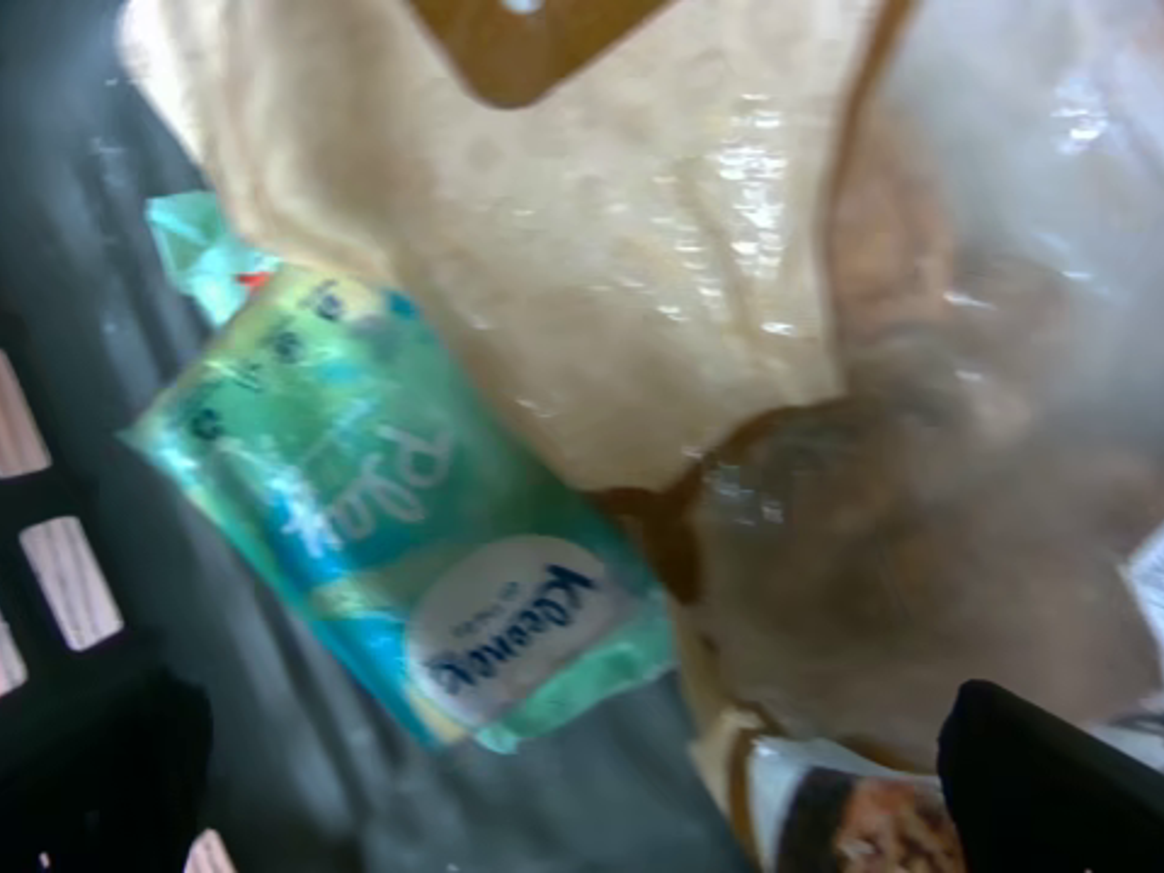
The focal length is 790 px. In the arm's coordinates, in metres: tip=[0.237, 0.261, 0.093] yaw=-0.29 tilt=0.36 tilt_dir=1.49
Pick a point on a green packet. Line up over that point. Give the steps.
Green packet: at (464, 583)
Where the gripper would land: (576, 635)
Offset right in the image ≈ -0.016 m
Offset up in the image ≈ 0.010 m
Image right, in the arm's axes = (cos(yaw), sin(yaw)) = (cos(-0.29), sin(-0.29)) = (0.958, -0.286)
Image up, in the arm's axes = (-sin(yaw), cos(yaw)) = (0.286, 0.958)
Move = offset right × image right + offset up × image up = -0.016 × (0.958, -0.286) + 0.010 × (0.286, 0.958) = (-0.012, 0.014) m
Target = tip + move = (0.237, 0.261) + (-0.012, 0.014) = (0.225, 0.275) m
Distance to move = √((-0.012)² + 0.014²) = 0.018 m
Already lined up (within 0.02 m)? 0.018 < 0.02, so yes
